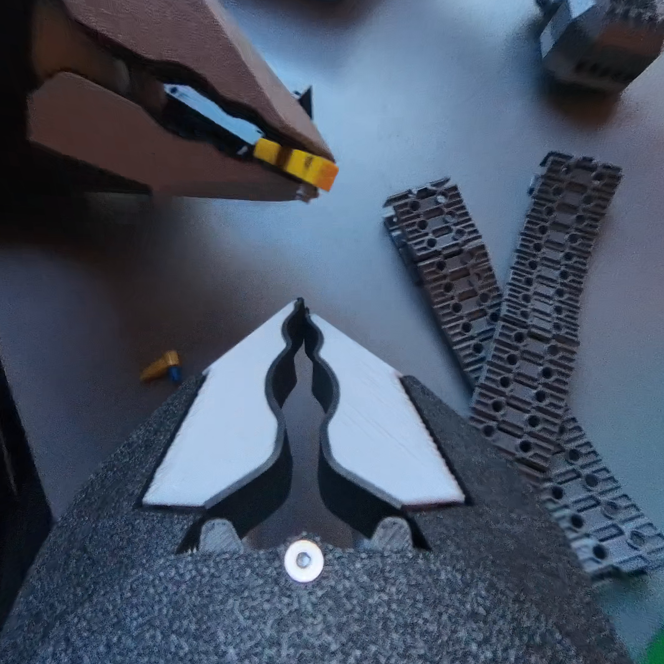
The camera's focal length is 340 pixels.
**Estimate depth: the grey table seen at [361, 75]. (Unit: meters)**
About 0.249 meters

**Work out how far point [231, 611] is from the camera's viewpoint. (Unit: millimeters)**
About 43 millimeters

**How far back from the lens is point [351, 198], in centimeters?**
About 21.6 centimeters

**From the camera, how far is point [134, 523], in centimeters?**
About 5.6 centimeters

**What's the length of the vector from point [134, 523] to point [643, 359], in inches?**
About 9.2 inches

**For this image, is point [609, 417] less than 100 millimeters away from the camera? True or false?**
False

